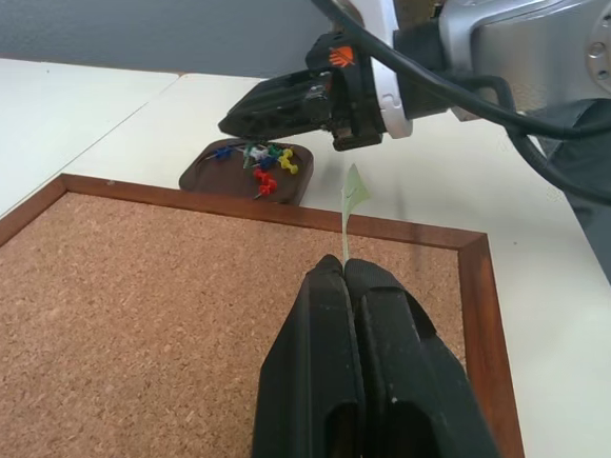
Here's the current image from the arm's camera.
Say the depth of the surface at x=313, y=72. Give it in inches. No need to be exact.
9 inches.
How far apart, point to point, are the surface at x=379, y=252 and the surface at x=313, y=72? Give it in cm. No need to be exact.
11 centimeters.
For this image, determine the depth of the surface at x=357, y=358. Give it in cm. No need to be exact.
6 centimeters.
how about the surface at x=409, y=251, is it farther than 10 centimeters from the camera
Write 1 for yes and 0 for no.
1
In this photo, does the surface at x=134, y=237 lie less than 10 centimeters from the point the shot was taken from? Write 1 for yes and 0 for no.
0
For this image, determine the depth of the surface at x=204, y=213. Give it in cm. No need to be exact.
27 centimeters.
